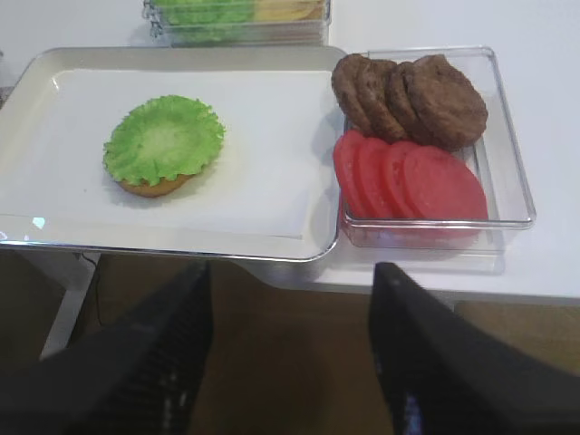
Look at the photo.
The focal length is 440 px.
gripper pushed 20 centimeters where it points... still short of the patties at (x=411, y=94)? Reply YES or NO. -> YES
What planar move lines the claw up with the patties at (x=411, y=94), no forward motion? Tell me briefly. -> 10.1 centimeters to the right and 1.7 centimeters up should do it.
